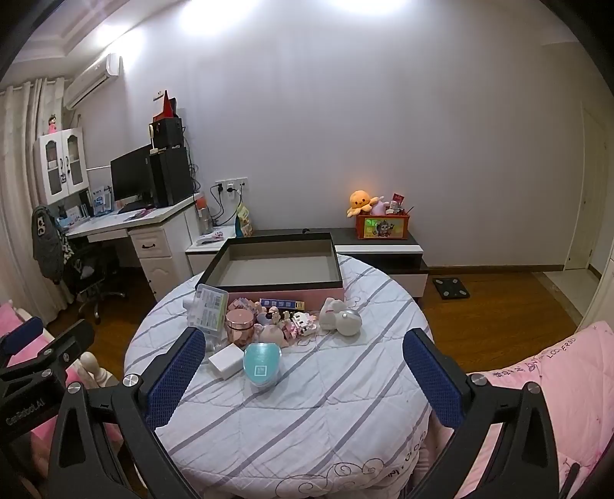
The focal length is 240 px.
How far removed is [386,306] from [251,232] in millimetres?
1342

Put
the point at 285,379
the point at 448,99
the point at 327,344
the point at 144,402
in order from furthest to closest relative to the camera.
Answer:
the point at 448,99 > the point at 327,344 > the point at 285,379 > the point at 144,402

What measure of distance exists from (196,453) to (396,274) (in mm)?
1331

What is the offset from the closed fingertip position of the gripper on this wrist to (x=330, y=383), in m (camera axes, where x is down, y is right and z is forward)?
(0.126, 0.037, 0.162)

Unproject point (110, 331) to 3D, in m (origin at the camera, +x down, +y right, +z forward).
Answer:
(0.518, -1.460, 1.303)

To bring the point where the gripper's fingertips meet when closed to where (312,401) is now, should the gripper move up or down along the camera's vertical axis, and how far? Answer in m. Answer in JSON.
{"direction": "down", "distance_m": 0.141}

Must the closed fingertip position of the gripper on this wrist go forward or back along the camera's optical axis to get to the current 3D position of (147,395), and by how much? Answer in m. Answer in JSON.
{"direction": "back", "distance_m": 0.073}

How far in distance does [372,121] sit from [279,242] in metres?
1.200

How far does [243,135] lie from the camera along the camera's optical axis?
139.4 centimetres

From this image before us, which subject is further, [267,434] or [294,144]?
[294,144]

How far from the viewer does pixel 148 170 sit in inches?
47.17

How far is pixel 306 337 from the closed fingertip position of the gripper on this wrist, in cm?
25.9

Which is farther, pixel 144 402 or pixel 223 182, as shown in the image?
pixel 223 182

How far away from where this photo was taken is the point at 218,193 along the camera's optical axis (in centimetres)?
158.7

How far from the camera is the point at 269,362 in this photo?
0.977ft

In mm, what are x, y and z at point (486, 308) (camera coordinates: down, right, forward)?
(323, 1319, 1300)

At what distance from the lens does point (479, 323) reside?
3.928 ft

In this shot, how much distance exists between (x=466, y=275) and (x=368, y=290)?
175.8 centimetres

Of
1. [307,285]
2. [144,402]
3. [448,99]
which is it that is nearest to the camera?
[144,402]

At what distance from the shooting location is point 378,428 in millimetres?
221

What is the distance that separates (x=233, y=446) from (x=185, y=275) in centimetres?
138.1

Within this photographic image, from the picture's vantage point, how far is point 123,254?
194.5 cm

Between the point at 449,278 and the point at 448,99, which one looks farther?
the point at 449,278

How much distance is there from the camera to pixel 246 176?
152.9 centimetres

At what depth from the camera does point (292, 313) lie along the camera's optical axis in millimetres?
402

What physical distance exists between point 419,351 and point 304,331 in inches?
11.45

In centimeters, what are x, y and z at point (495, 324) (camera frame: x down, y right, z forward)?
(41.0, 128.6, 114.7)
